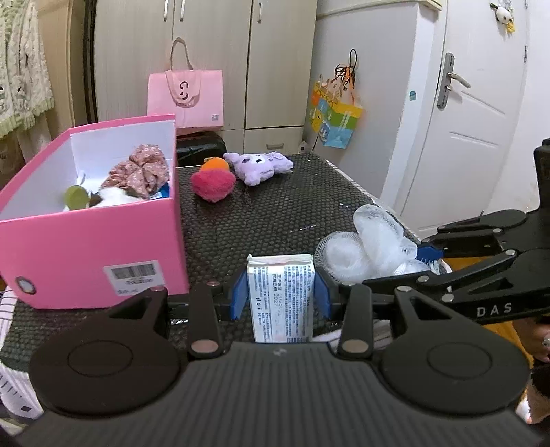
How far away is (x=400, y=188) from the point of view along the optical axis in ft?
2.981

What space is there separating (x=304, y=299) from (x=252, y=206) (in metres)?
0.246

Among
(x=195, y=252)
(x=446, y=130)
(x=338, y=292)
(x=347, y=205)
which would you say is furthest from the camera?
(x=446, y=130)

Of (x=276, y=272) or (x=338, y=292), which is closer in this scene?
(x=338, y=292)

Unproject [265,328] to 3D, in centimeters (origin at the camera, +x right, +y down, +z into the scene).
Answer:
(-0.7, 6.5, 13.4)

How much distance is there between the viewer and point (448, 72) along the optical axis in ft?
2.177

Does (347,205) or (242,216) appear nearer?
(242,216)

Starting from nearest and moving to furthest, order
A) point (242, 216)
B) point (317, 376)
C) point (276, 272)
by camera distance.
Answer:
point (317, 376) < point (276, 272) < point (242, 216)

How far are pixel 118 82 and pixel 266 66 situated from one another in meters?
0.682

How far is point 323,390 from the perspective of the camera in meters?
0.044

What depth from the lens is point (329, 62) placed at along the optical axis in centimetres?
106.5

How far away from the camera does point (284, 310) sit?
0.436 ft

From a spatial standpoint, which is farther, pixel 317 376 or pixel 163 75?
pixel 163 75

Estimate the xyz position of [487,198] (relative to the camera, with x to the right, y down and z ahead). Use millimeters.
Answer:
(1251, -83, 1149)

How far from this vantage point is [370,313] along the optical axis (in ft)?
0.255

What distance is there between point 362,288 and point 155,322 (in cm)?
8.0

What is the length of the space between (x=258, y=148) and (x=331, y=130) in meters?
0.474

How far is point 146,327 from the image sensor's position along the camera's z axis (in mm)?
63

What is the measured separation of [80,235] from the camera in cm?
14.5

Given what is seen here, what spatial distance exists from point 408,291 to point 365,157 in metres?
0.936

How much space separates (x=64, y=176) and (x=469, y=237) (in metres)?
0.513

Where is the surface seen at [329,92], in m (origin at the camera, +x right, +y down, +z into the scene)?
(0.206, -0.477, 0.927)

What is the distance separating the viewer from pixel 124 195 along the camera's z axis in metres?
0.226
